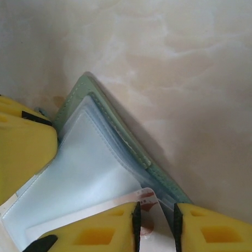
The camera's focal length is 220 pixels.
- What's the approach-axis offset to the credit card at (147, 201) from the fingertips?
- 1.1 centimetres
- Is the credit card at (147, 201) left or right of the gripper, and by how much?
- left by 0.5 centimetres
